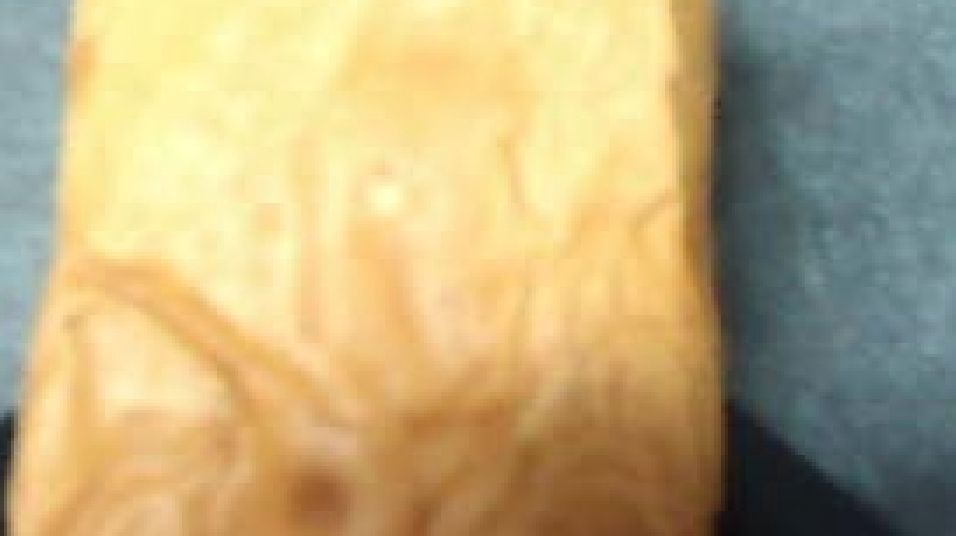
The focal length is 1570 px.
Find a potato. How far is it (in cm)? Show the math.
Position in the image: (383, 278)
Edge pixels: (33, 331), (719, 331)
Apparent size = 719 - 33 = 686 px
Physical size ≈ 4.2 cm
Depth = focal length * physical size / apparent size = 1570 * 4.2 / 686 = 9.6 cm
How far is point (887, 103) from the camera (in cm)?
15.2
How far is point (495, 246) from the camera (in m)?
0.09
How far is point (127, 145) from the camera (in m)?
0.10
